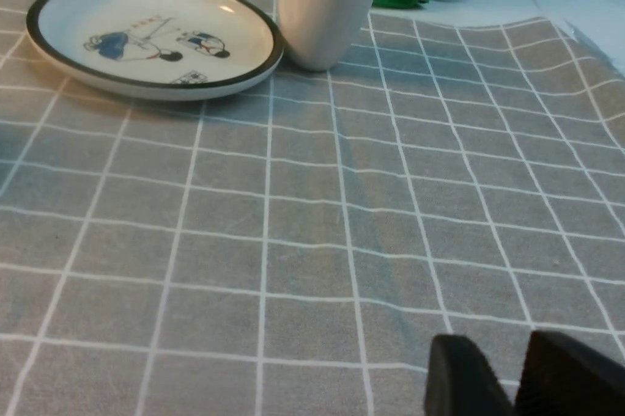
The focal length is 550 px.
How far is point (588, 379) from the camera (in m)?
0.092
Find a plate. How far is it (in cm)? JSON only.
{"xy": [152, 49], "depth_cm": 43.5}
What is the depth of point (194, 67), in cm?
42.7
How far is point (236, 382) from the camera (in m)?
0.243
